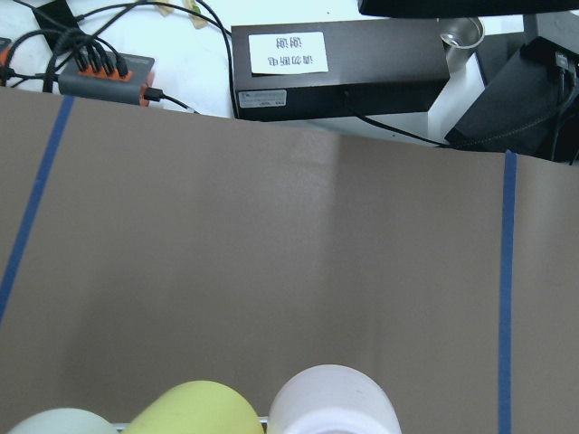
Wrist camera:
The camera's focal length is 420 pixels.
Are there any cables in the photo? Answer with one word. Yes
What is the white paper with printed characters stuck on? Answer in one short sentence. The white paper is on the black box.
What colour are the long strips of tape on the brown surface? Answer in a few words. Blue
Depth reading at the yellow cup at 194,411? 7.8 inches
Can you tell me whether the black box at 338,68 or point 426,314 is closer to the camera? Point 426,314
